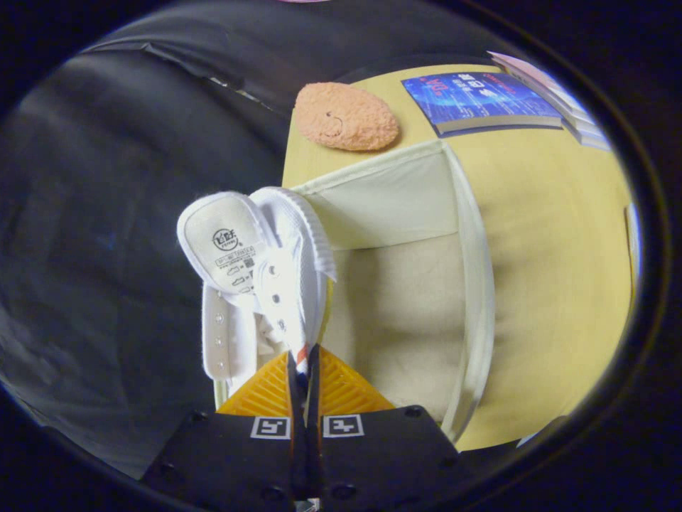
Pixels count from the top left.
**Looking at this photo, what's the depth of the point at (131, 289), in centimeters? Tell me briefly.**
28.4 centimeters or so.

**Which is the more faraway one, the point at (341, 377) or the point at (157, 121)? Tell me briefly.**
The point at (157, 121), by depth.

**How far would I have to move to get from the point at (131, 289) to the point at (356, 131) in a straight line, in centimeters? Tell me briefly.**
Straight line: 47.7 centimeters.

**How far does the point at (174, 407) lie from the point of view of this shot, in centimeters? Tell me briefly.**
Roughly 29.9 centimeters.

